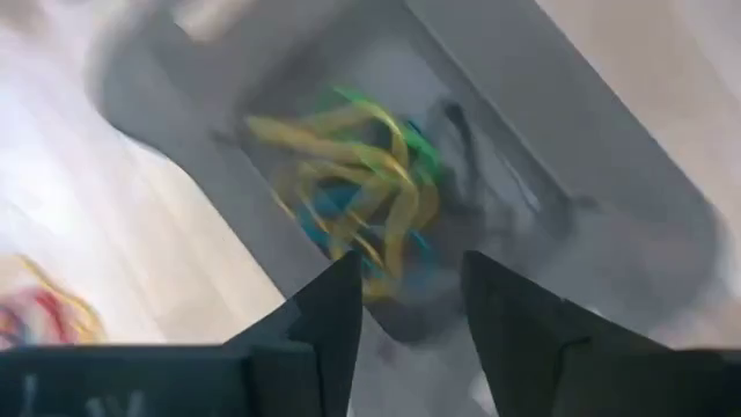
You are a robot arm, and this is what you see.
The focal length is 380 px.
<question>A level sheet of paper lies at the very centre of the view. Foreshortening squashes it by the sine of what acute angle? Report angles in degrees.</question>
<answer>81</answer>
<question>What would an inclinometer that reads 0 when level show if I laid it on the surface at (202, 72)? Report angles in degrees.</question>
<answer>0</answer>
